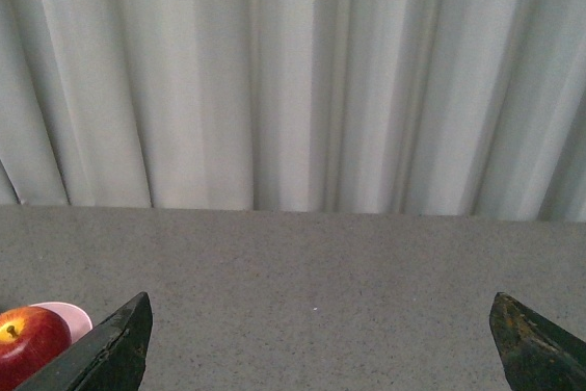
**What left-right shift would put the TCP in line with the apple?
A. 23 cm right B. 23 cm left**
B

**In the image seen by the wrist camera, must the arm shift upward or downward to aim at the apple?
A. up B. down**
B

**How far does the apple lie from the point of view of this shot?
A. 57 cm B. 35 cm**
B

